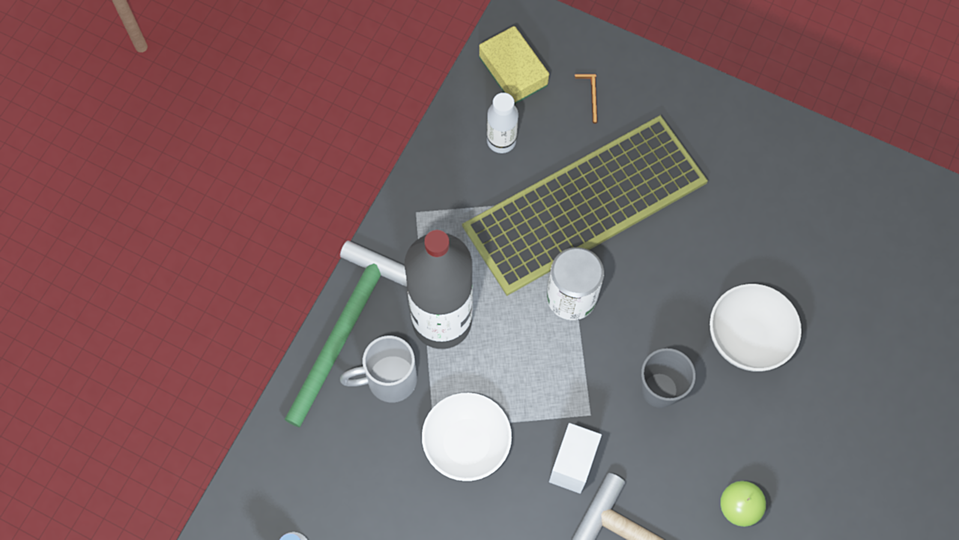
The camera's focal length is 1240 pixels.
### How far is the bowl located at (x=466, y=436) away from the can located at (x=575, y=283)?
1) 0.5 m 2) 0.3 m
2) 0.3 m

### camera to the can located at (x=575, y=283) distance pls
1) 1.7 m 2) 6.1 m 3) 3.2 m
1) 1.7 m

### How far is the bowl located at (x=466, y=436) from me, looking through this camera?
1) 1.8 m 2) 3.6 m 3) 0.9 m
1) 1.8 m

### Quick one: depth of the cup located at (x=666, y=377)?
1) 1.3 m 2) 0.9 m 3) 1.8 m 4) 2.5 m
3) 1.8 m

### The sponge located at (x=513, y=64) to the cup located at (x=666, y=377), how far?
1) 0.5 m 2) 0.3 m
1) 0.5 m

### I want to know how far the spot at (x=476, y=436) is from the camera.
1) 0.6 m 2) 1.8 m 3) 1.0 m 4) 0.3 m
2) 1.8 m

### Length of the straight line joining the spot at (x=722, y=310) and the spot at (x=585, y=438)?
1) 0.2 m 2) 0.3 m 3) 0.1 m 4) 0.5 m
2) 0.3 m

